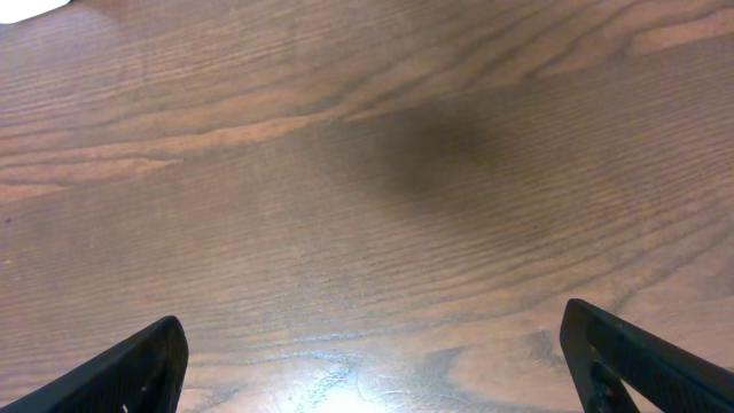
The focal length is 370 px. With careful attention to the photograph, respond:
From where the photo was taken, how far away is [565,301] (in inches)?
9.88

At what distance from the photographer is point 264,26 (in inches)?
12.82

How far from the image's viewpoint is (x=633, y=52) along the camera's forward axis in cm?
28.1

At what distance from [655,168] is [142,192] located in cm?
39.4

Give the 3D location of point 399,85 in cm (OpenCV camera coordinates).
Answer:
(2.9, -9.6, 29.8)

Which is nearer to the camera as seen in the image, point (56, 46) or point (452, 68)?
point (452, 68)

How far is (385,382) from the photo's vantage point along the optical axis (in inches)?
10.00

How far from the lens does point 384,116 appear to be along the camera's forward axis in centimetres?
29.5

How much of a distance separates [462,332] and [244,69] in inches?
10.76

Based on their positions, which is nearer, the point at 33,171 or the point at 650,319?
the point at 650,319

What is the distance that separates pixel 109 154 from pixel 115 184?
0.029 meters

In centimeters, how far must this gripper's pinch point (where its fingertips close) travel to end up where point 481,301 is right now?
18.5

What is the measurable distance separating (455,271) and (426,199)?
0.056 m

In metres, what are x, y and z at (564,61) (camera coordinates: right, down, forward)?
(0.156, -0.111, 0.286)

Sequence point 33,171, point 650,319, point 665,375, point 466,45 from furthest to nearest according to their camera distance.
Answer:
point 33,171 > point 466,45 > point 650,319 > point 665,375

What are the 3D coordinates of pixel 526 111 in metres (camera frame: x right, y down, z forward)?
(0.124, -0.071, 0.282)

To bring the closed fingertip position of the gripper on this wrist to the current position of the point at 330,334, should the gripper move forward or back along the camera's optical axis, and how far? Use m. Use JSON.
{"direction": "forward", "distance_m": 0.170}

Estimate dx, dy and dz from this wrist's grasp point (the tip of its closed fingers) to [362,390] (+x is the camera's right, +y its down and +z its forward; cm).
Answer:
(0.0, 9.3, 16.0)

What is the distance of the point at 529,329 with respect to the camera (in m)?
0.250

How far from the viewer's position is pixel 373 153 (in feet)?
0.949

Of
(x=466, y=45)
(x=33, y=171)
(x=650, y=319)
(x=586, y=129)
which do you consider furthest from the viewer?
(x=33, y=171)

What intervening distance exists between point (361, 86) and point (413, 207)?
10.8 cm

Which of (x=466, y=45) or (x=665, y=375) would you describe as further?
(x=466, y=45)

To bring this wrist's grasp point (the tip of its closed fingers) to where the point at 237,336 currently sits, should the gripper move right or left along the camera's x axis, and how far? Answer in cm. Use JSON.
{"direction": "left", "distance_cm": 9.2}

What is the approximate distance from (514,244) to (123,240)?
30.4cm

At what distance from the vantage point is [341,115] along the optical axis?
29.9cm

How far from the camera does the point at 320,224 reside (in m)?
0.283
